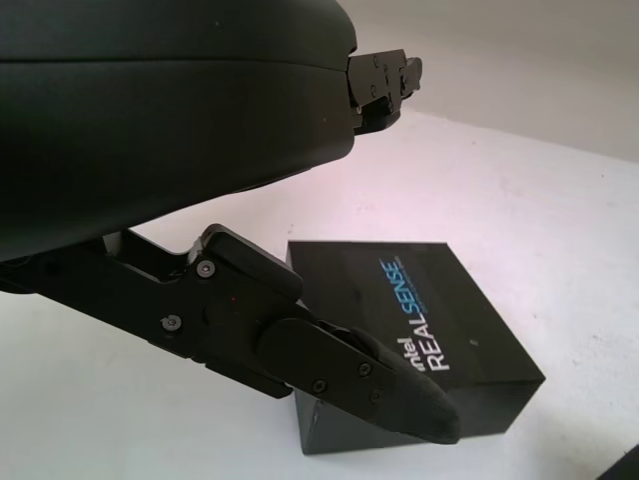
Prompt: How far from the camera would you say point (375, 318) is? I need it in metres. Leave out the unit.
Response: 0.163

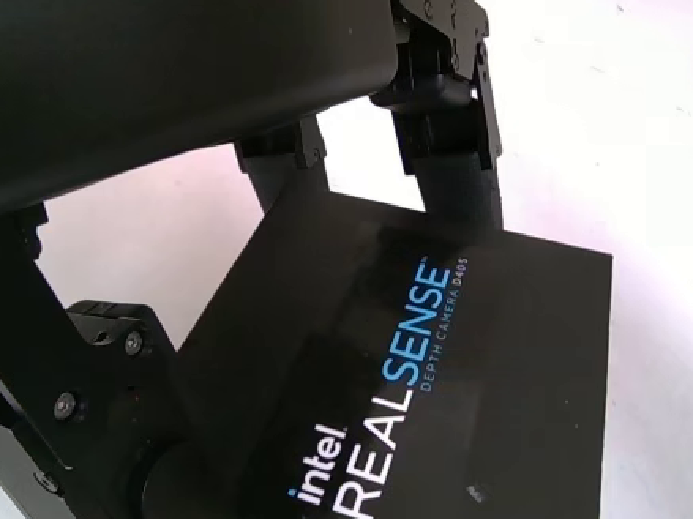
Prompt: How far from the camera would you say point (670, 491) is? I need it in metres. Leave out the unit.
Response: 0.268

